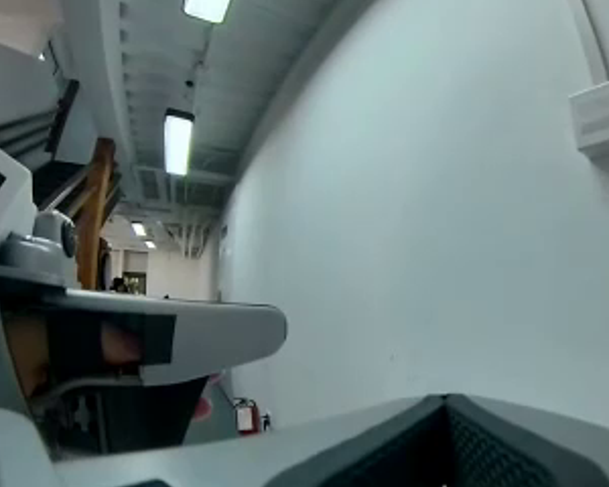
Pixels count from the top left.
The surface at 185,232 and the surface at 250,408 differ in depth, and the closer of them is the surface at 250,408.
In this image, the depth of the surface at 532,372 is roughly 0.33 m.
Straight-line distance, the surface at 573,136 to the surface at 532,372: 0.35 m.
